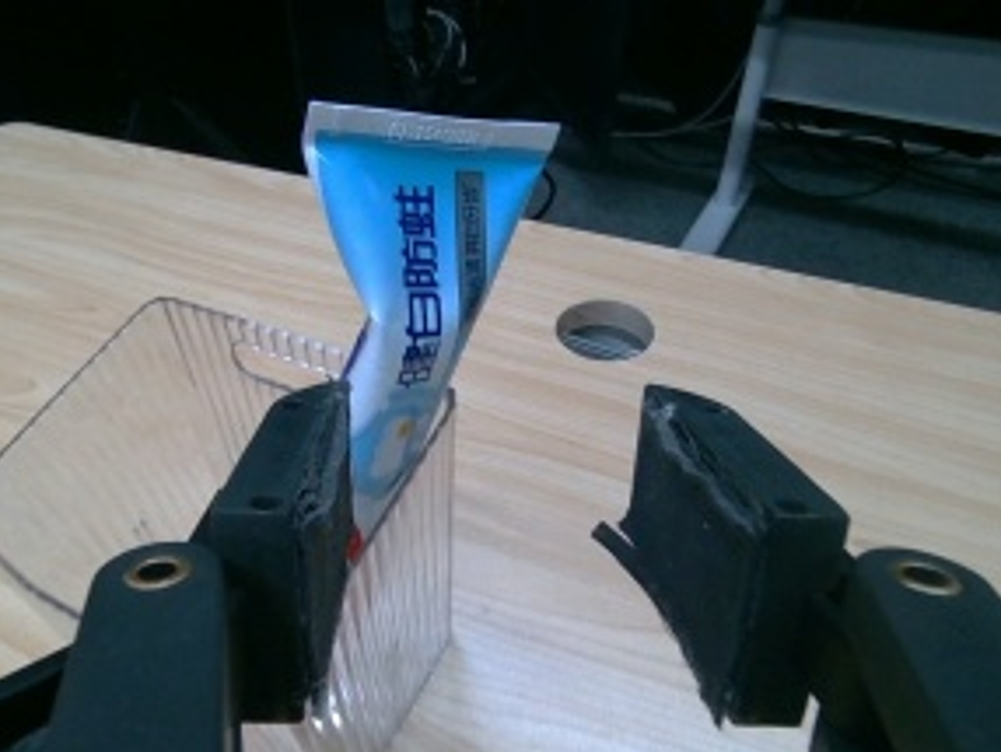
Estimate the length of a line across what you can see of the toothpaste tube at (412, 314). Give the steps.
Actual span: about 8.3 cm
Opposite edges: (397, 488), (431, 118)
Span in the image = sqrt((431 - 397)^2 + (488 - 118)^2) = 372 px
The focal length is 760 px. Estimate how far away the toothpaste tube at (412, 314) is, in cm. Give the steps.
Distance from the camera = focal length * actual span / span in the image = 760 * 8.3 / 372 = 17.0 cm
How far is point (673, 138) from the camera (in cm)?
179.5
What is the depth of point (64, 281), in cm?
45.9
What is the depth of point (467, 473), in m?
0.331
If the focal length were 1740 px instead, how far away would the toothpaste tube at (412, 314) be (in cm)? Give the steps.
Distance from the camera = focal length * actual span / span in the image = 1740 * 8.3 / 372 = 38.8 cm
